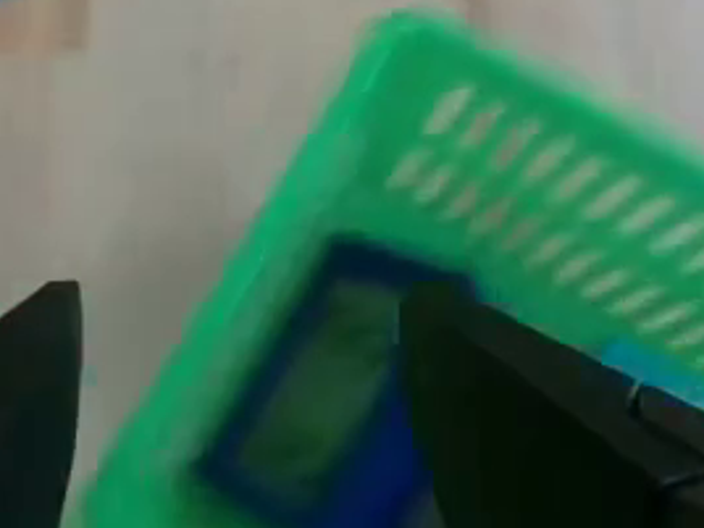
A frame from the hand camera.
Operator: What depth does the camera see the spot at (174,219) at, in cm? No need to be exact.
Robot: 20 cm.
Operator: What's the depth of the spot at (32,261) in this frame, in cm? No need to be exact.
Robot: 19 cm.
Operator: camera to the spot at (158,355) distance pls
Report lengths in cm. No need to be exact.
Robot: 19 cm.
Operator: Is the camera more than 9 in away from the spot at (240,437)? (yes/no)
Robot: No.
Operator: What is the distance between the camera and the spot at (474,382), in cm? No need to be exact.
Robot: 9 cm.
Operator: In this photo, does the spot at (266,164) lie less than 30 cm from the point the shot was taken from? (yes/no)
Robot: Yes.
